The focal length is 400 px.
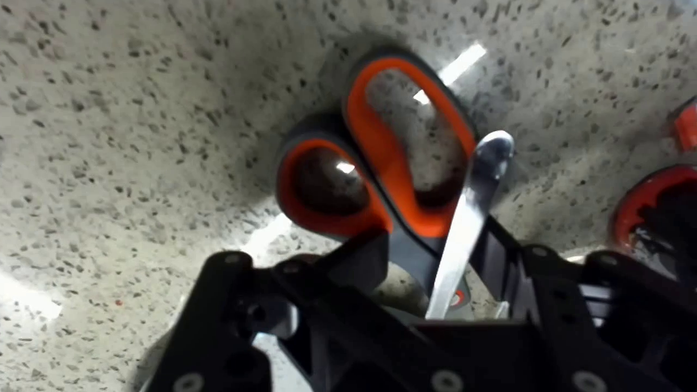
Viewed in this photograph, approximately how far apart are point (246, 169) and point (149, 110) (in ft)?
0.121

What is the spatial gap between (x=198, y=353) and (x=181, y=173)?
0.258 ft

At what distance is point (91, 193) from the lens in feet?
0.472

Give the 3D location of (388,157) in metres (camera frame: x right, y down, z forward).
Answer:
(0.014, -0.014, 0.144)

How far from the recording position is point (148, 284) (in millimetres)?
167

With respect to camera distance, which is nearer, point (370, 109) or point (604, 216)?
point (370, 109)

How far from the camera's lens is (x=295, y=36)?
127mm

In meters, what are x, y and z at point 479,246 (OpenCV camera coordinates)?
(0.048, 0.019, 0.150)

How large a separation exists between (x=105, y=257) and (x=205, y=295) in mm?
80

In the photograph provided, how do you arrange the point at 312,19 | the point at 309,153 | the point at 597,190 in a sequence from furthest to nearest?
the point at 597,190, the point at 309,153, the point at 312,19

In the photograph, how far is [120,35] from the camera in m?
0.121

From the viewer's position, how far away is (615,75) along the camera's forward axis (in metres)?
0.147

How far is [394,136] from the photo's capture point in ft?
0.482

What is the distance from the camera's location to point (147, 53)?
0.124 meters

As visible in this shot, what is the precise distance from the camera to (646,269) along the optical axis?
0.115m

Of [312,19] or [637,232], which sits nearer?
[312,19]

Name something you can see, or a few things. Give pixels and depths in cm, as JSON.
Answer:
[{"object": "counter", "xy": [135, 164], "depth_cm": 14.1}, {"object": "spoon", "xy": [463, 233], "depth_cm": 14.4}]
